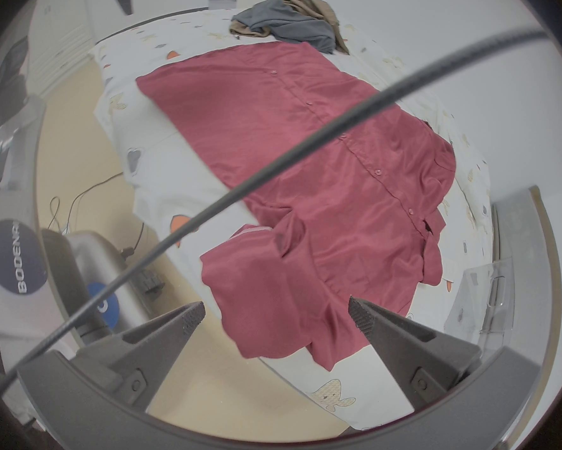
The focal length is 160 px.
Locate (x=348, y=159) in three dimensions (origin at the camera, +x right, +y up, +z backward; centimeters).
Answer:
(11.1, 10.6, -24.7)

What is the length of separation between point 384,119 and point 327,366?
44.6cm

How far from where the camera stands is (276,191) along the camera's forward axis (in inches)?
7.67

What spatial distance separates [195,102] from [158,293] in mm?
500

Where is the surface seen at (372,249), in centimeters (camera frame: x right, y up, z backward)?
(12.6, -3.3, -20.7)

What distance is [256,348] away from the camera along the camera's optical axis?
0.123 m

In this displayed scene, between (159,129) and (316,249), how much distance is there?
28.0cm

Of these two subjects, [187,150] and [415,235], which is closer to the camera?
[187,150]

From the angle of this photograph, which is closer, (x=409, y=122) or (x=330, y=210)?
(x=330, y=210)

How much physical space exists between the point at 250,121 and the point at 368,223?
22.9cm

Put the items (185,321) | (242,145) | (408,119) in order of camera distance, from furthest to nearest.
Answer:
(408,119)
(242,145)
(185,321)

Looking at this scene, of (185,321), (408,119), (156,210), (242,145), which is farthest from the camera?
(408,119)

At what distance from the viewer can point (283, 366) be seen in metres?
0.160

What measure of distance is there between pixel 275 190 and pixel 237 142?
0.088 meters

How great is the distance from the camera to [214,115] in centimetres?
20.8

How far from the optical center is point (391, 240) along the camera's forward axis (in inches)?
8.54

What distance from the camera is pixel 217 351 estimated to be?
43.2 cm

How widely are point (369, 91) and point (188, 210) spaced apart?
43.3cm

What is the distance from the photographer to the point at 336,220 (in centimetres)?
20.7

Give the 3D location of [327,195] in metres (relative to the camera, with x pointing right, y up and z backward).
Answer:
(0.062, 0.039, -0.214)

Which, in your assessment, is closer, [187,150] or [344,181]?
[187,150]

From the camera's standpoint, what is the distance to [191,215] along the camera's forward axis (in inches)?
6.83

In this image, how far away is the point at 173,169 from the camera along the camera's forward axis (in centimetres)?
17.8
